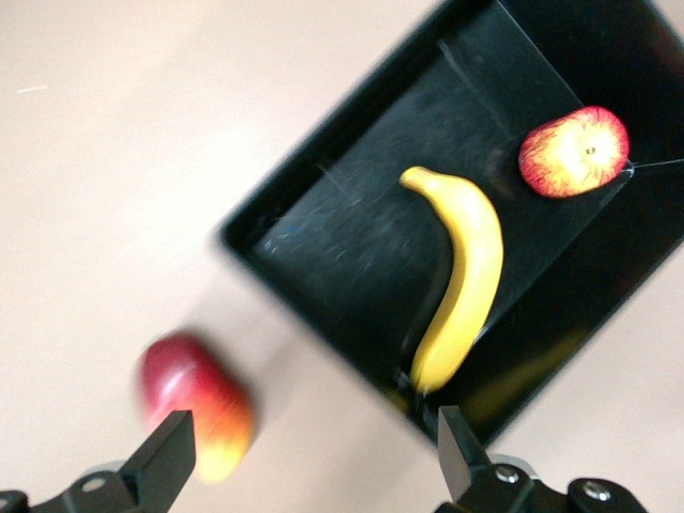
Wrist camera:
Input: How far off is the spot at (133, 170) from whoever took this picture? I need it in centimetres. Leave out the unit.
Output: 33.7
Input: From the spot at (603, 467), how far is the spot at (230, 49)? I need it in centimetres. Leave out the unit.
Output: 53.4
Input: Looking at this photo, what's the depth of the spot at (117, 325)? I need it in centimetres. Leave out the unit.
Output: 34.5
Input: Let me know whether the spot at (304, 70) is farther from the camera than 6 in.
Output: yes
